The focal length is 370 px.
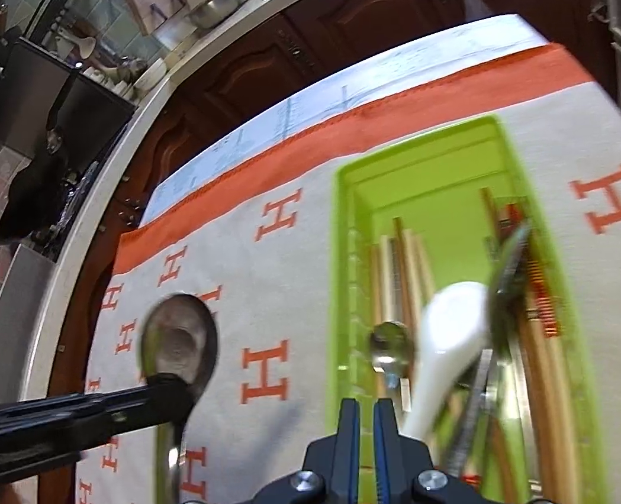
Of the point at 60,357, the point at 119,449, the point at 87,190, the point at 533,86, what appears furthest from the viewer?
the point at 87,190

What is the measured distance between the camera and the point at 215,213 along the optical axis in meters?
0.420

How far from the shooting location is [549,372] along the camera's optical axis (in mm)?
139

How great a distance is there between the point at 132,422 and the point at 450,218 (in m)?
0.214

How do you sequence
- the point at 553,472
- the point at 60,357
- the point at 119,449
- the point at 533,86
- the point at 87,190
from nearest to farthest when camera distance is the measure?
the point at 553,472, the point at 533,86, the point at 119,449, the point at 60,357, the point at 87,190

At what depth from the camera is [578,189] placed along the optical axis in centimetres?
17.9

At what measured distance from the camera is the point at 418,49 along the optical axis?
39.2cm

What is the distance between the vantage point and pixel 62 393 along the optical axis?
0.463 meters

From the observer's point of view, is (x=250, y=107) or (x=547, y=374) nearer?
(x=547, y=374)

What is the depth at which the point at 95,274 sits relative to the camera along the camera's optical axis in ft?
1.926

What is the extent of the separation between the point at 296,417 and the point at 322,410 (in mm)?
20

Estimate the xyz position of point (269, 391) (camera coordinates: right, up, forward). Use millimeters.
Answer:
(-31, -97, 241)

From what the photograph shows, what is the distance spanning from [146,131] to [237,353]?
0.686 m

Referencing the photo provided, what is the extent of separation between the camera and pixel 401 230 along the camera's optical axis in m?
0.241

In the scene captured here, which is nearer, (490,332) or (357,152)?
(490,332)

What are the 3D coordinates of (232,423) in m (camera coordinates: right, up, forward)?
(-0.062, -0.125, 0.245)

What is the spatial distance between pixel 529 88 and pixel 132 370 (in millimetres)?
498

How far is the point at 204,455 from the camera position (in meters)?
0.247

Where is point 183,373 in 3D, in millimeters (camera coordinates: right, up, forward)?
(-62, -55, 159)

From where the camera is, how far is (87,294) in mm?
562

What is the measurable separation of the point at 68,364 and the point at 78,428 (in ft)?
1.708

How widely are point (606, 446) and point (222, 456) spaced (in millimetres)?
252

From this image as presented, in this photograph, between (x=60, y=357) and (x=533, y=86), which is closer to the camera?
(x=533, y=86)
